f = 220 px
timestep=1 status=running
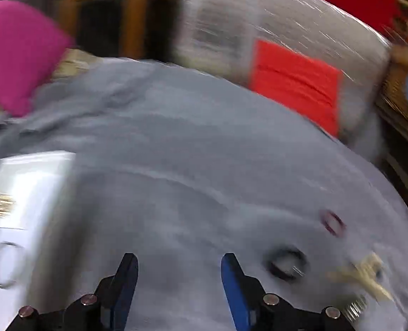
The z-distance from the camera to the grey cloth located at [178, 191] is 31cm.
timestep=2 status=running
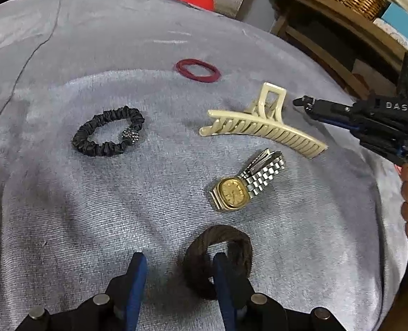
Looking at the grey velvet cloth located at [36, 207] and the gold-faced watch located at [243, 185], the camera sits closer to the grey velvet cloth.
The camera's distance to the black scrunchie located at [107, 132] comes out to 16cm.
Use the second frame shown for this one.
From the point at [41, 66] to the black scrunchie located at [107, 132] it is 18cm.
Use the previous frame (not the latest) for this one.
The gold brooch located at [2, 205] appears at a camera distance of 20cm.
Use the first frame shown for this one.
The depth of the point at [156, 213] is 26cm.
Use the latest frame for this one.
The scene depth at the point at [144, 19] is 38cm.
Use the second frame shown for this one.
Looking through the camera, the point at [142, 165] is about 15cm away.
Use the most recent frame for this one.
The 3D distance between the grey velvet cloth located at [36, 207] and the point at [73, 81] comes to 15cm.
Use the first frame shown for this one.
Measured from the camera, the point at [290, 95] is 77cm away.
